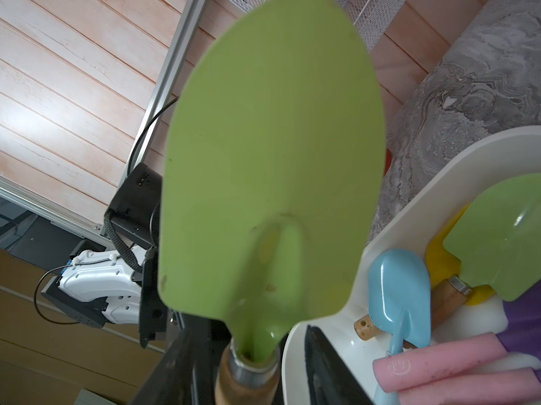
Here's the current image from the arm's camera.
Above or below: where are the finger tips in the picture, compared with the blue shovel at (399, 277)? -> Below.
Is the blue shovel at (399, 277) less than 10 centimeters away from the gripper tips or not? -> No.
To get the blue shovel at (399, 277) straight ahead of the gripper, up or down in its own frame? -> Down.
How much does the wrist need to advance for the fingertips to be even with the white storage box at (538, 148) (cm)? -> 13.3 centimeters.
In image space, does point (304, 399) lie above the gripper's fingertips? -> No.
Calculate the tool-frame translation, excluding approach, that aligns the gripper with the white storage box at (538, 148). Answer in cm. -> 22.8 centimeters right, 3.6 centimeters up.
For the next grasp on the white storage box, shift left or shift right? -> Right.
